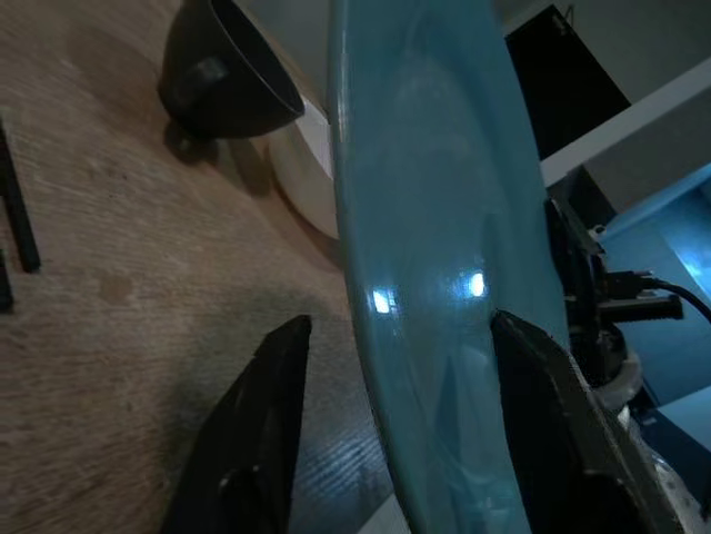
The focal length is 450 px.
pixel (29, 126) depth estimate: 0.169 metres
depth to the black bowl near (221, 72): 0.247 metres
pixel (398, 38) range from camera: 0.122 metres
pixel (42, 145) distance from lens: 0.170 metres
